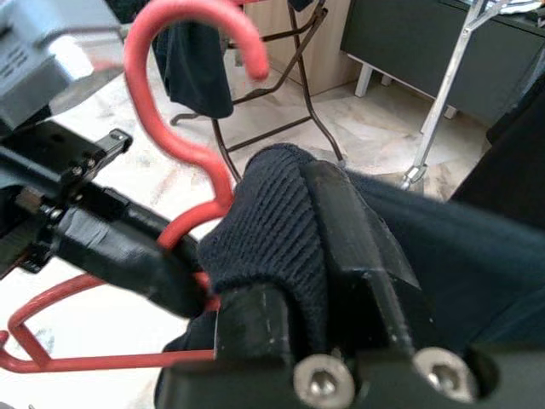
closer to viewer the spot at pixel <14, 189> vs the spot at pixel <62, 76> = the spot at pixel <62, 76>
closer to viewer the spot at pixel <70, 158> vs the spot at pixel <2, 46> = the spot at pixel <2, 46>
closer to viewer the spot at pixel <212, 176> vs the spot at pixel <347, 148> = the spot at pixel <212, 176>
